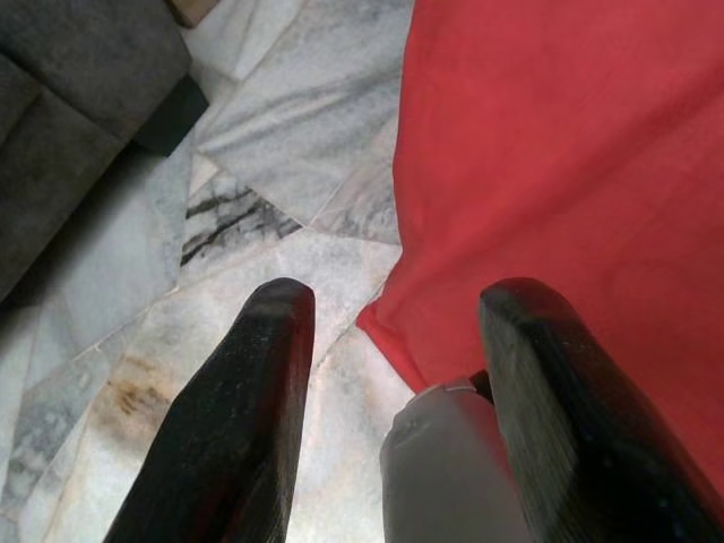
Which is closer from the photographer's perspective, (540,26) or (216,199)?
(540,26)

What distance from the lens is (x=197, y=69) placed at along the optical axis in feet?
2.626

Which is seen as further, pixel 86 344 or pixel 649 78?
pixel 86 344

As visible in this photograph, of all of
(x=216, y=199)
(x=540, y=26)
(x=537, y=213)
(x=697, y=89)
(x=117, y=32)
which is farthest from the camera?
(x=216, y=199)

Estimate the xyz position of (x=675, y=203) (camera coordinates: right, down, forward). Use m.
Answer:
(0.127, -0.027, 0.187)

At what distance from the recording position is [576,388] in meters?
0.063

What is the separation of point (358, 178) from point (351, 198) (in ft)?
0.099

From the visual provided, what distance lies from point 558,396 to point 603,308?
0.650ft

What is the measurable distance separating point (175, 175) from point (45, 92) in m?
0.206

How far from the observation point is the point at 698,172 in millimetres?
176

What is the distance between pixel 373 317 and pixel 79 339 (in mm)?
488

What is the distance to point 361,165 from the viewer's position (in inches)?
24.21

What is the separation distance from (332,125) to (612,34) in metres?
0.512

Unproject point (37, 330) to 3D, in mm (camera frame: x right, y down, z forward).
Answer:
(-529, 100, 739)

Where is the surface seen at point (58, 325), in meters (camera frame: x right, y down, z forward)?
(-0.489, 0.090, 0.728)

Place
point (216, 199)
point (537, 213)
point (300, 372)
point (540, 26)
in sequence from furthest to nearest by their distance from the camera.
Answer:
point (216, 199), point (537, 213), point (540, 26), point (300, 372)

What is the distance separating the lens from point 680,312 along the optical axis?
0.210 m

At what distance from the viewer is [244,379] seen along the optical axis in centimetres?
6.3

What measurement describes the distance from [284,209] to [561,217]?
0.467 m

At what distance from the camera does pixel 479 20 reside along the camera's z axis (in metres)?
0.218

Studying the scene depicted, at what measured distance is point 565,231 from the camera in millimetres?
229

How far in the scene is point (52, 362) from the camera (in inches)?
27.76
